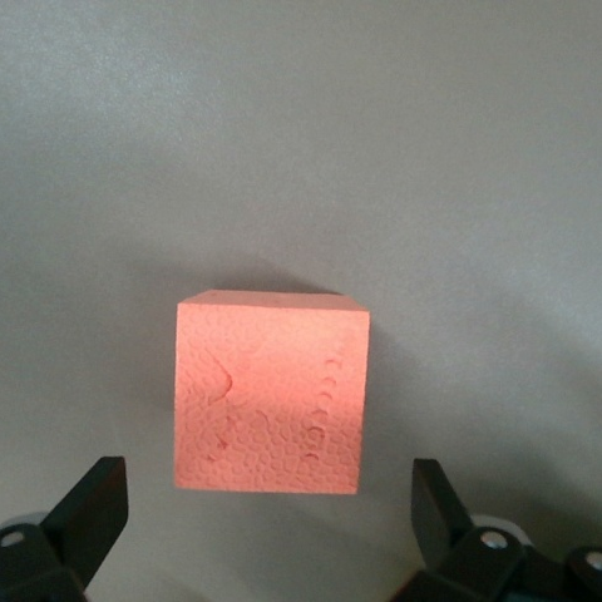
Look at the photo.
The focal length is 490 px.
- lateral and vertical TCP move to the small orange foam cube seen at <271, 391>: Right: 2 millimetres; up: 37 millimetres.
